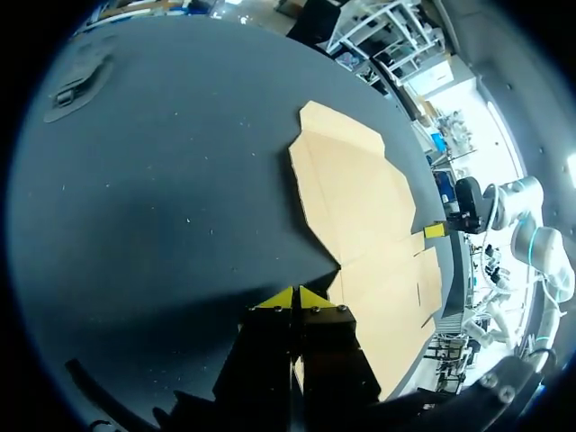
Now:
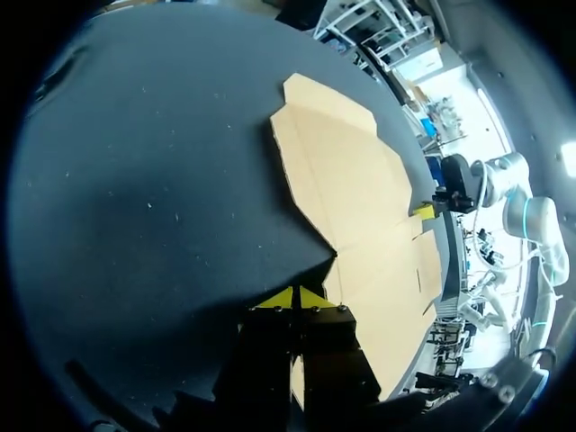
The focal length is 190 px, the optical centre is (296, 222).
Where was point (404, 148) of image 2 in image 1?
[411, 167]
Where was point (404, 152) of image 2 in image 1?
[410, 171]
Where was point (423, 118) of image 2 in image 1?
[433, 133]
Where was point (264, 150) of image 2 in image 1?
[281, 176]
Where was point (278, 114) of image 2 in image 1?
[295, 143]
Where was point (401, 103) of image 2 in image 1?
[412, 118]
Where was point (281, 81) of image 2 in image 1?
[297, 108]
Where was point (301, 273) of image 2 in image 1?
[307, 282]
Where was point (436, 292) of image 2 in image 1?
[436, 306]
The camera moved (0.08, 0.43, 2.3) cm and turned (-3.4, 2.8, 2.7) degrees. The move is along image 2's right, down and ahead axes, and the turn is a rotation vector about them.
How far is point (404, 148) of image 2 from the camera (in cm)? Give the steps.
Match in image 1: (411, 167)
Lens distortion: too large to triangulate
Depth ≈ 37.6 cm
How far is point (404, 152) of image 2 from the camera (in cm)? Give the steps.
Match in image 1: (410, 171)
Lens distortion: too large to triangulate
Depth ≈ 36.4 cm
